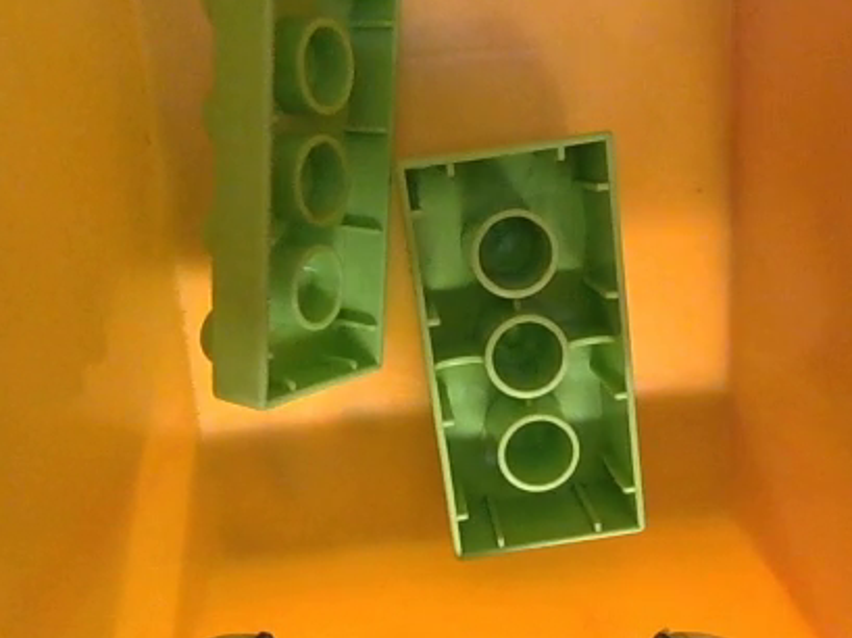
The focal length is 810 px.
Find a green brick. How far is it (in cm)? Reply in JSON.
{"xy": [513, 226], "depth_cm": 12.1}
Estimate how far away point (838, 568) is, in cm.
11.9
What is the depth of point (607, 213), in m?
0.119
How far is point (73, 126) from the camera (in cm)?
10.2
